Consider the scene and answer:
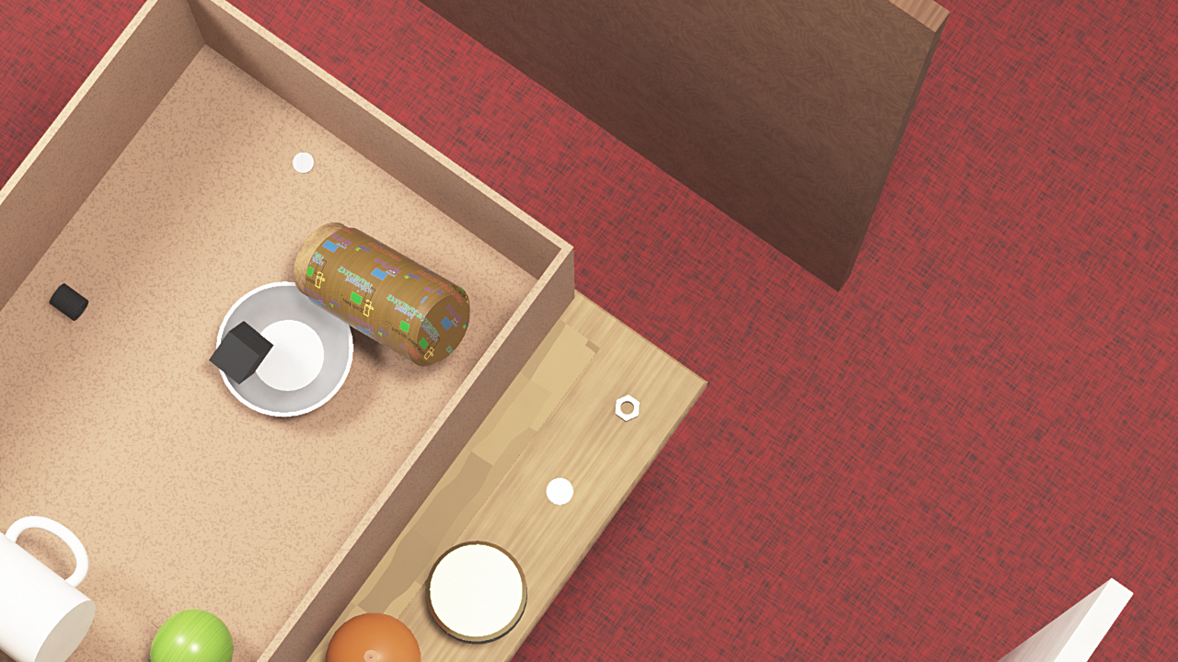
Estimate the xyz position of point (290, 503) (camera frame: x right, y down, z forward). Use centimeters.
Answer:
(-25.5, 14.7, 300.2)

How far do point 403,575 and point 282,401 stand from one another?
0.181 m

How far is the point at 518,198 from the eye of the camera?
3779 millimetres

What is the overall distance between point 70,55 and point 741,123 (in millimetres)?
838

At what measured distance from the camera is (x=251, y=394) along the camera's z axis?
3000 millimetres

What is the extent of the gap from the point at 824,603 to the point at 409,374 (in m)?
0.828

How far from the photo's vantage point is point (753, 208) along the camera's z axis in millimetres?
3663

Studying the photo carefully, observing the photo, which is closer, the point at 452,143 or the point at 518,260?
the point at 518,260

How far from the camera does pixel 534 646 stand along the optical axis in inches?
145.45

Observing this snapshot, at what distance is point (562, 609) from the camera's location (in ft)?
12.144

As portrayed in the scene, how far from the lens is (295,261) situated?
2953mm

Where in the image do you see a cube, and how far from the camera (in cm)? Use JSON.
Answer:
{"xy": [241, 352], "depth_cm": 295.5}

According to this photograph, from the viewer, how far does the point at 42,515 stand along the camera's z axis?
9.845 feet

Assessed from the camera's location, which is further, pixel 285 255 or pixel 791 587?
pixel 791 587

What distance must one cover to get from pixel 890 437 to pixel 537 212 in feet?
1.468

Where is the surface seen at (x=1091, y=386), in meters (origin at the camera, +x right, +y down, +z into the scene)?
(0.534, 0.059, 3.742)

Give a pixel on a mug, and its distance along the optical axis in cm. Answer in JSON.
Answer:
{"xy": [41, 599], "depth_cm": 283.5}

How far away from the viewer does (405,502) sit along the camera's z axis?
2.896 metres

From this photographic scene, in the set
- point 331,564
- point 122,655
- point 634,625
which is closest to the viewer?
point 331,564
